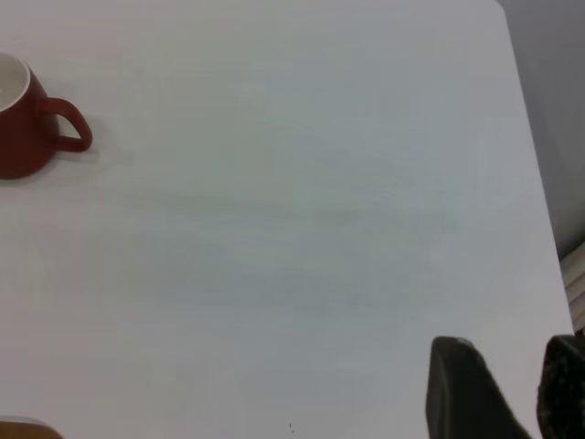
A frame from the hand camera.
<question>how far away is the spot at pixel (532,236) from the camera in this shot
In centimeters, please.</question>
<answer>Approximately 55.6 centimeters.</answer>
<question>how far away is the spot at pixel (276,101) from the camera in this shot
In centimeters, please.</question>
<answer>Approximately 60.8 centimeters.</answer>
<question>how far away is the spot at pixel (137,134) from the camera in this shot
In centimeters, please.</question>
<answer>Approximately 56.7 centimeters.</answer>
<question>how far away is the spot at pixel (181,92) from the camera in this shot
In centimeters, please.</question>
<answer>Approximately 59.9 centimeters.</answer>
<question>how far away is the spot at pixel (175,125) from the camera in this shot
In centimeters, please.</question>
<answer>Approximately 57.8 centimeters.</answer>
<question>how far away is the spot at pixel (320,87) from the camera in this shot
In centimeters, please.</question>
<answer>Approximately 62.5 centimeters.</answer>
